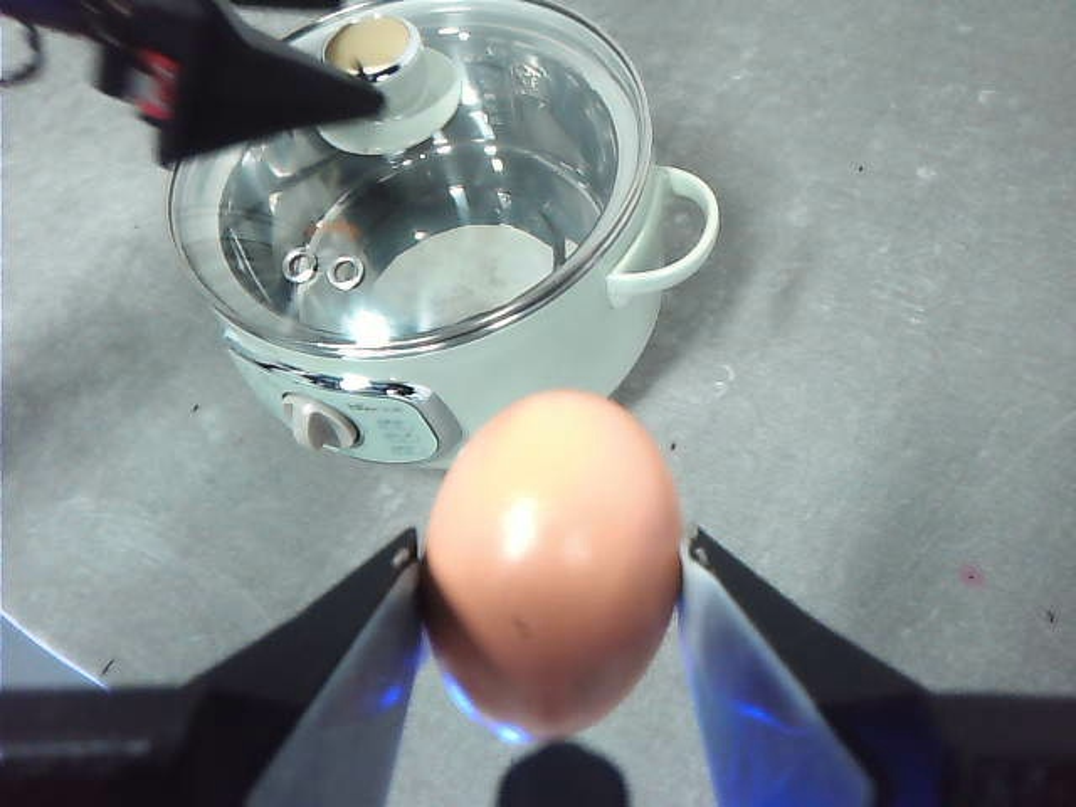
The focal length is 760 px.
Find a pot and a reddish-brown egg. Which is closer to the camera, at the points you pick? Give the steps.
Pot: at (557, 353), depth ~ 35.3 cm
Reddish-brown egg: at (553, 564), depth ~ 10.6 cm
Depths: 10.6 < 35.3
Closer to the camera: reddish-brown egg
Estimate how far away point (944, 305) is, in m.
0.45
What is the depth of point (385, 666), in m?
0.10
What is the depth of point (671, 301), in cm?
47.9
